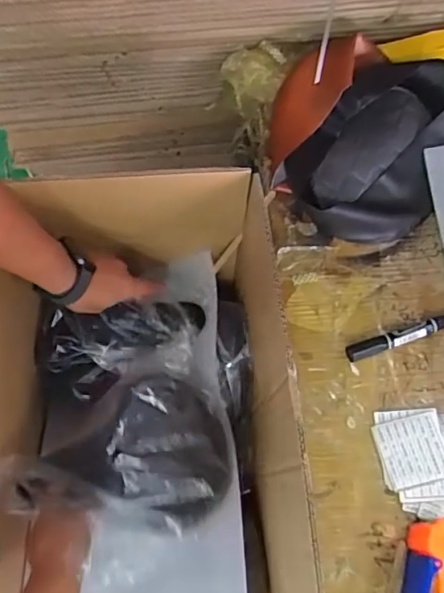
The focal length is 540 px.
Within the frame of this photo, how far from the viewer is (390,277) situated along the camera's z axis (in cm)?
69.1

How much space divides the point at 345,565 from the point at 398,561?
59mm

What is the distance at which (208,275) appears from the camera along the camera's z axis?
0.75 m

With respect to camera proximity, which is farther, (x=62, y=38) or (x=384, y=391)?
(x=62, y=38)

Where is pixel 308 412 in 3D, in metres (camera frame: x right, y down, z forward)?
(0.099, 0.135, 0.630)

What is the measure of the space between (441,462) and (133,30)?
2.121ft

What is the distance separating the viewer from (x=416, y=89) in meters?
0.71

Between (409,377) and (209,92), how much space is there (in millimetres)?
542

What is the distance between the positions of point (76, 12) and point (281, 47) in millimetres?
278

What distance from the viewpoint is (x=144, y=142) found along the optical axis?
38.50 inches

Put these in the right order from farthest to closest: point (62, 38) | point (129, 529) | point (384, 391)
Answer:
point (62, 38) > point (384, 391) > point (129, 529)

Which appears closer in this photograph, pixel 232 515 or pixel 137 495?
pixel 137 495

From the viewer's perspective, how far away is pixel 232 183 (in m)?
0.60

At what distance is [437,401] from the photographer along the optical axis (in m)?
0.65

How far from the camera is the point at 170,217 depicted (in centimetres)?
67.2

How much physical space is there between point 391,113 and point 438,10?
0.15 metres

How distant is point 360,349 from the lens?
0.64 metres

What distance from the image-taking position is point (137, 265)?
0.74 metres

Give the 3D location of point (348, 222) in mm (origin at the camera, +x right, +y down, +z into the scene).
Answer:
(152, -88, 673)

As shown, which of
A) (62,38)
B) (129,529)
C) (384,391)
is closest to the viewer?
(129,529)

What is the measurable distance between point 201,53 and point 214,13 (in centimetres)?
9.0

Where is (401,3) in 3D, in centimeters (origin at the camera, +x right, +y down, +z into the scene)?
(21.9, -35.9, 70.5)
